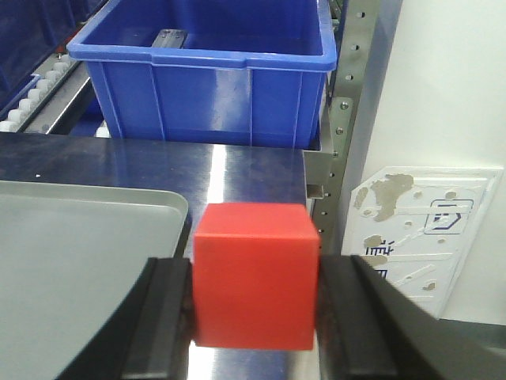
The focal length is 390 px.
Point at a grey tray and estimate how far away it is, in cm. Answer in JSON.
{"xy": [77, 243], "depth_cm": 39.5}
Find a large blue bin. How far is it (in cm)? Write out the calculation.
Pixel: (243, 82)
Edge pixels: (90, 74), (326, 74)
Apparent size = 326 - 90 = 236 px
True size ≈ 31.2 cm
Depth = focal length · true size / apparent size = 390 · 31.2 / 236 = 51.6 cm
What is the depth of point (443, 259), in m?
0.94
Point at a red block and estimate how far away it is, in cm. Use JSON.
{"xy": [255, 249], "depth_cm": 10.0}
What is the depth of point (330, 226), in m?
0.82
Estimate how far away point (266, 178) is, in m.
0.51
